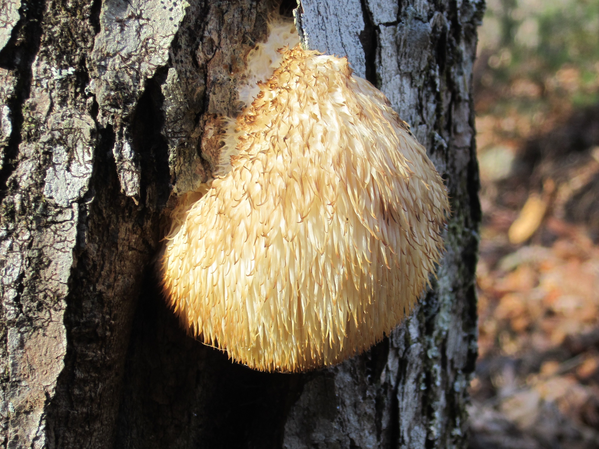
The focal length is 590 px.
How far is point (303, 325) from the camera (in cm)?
28.8
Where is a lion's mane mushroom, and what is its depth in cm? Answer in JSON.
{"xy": [305, 219], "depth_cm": 27.9}
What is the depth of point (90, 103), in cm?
30.1
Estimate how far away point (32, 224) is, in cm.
30.0
